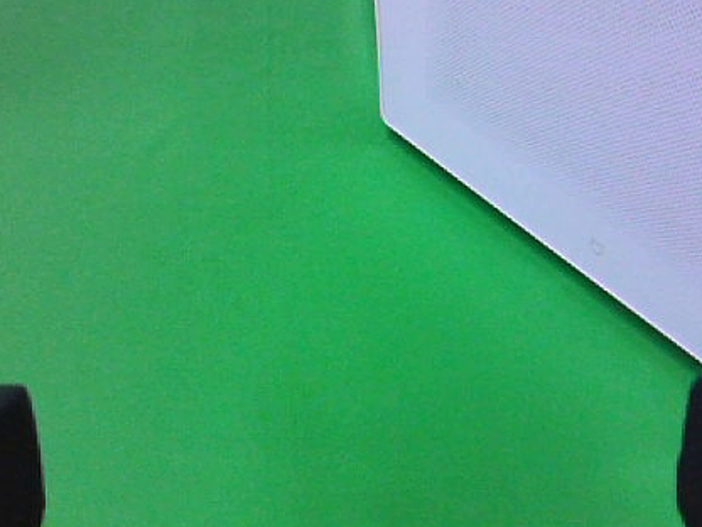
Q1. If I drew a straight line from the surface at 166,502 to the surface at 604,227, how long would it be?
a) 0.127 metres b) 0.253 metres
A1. b

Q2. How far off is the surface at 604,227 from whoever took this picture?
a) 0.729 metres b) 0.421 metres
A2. b

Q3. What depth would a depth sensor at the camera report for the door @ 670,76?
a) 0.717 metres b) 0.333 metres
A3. b

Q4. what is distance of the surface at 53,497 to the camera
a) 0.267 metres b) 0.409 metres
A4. b

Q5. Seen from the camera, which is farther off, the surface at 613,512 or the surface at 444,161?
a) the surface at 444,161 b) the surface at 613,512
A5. a

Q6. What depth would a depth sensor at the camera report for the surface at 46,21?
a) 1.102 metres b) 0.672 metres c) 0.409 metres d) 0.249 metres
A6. b

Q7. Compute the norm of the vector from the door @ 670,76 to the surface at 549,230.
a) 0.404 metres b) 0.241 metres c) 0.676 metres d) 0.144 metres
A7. d

